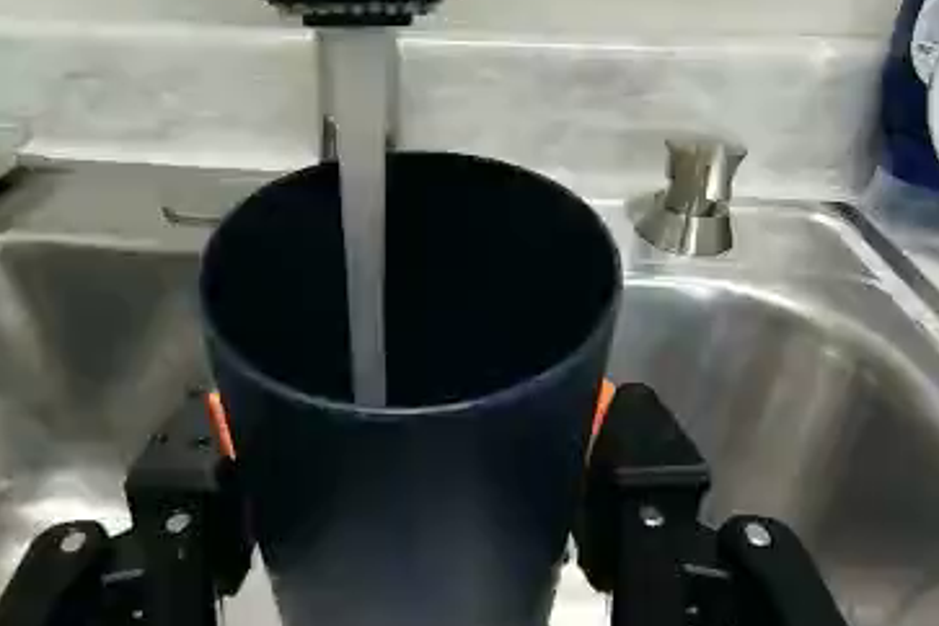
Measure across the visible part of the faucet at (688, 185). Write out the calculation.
Actual size ≈ 6.5 cm
Opposite edges: (680, 254), (695, 139)
Size in the image = √((695 − 680)² + (254 − 139)²) = 116 px
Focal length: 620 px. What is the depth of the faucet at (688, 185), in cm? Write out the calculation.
Distance = focal length × actual size / size in the image = 620 × 6.5 / 116 = 34.7 cm
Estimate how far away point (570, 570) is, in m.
0.40
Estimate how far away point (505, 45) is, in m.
0.41
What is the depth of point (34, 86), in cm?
46.4
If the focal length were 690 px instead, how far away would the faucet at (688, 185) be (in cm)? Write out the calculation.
Distance = focal length × actual size / size in the image = 690 × 6.5 / 116 = 38.7 cm
